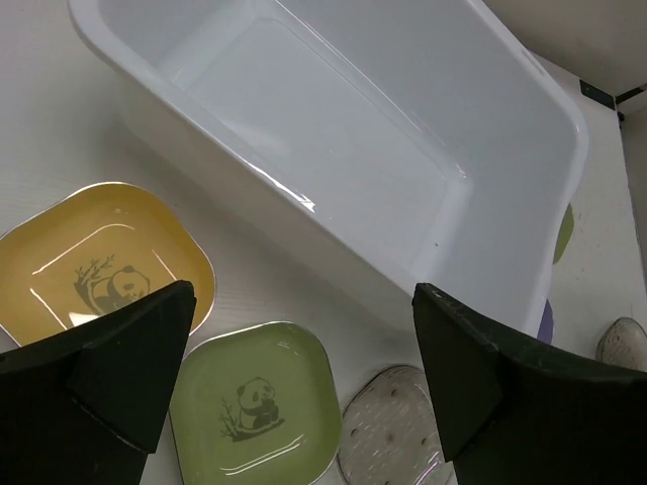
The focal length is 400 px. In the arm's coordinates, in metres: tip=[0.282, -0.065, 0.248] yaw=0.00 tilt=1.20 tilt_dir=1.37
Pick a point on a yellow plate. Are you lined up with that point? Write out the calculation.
Yellow plate: at (108, 247)
Going straight down, the gripper lands at: (189, 327)
Error right in the image ≈ -0.072 m
Error up in the image ≈ 0.064 m
Image right, in the arm's axes = (cos(yaw), sin(yaw)) = (cos(0.00), sin(0.00)) = (1.000, 0.000)
Image up, in the arm's axes = (-sin(yaw), cos(yaw)) = (0.000, 1.000)
Move = error right × image right + error up × image up = -0.072 × (1.000, 0.000) + 0.064 × (0.000, 1.000) = (-0.072, 0.064) m
New position = tip + move = (0.282, -0.065) + (-0.072, 0.064) = (0.210, -0.001) m
Length of the move = √((-0.072)² + 0.064²) = 0.096 m
Lined up (within 0.02 m)? 0.096 ≥ 0.02, so no
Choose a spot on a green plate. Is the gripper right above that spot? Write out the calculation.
Green plate: at (257, 416)
Going straight down, the gripper lands at: (189, 327)
Error right in the image ≈ 0.067 m
Error up in the image ≈ -0.078 m
Image right, in the arm's axes = (cos(yaw), sin(yaw)) = (cos(0.00), sin(0.00)) = (1.000, 0.000)
Image up, in the arm's axes = (-sin(yaw), cos(yaw)) = (0.000, 1.000)
Move = error right × image right + error up × image up = 0.067 × (1.000, 0.000) + (-0.078) × (0.000, 1.000) = (0.067, -0.078) m
New position = tip + move = (0.282, -0.065) + (0.067, -0.078) = (0.349, -0.143) m
Length of the move = √(0.067² + (-0.078)²) = 0.103 m
Lined up (within 0.02 m)? 0.103 ≥ 0.02, so no
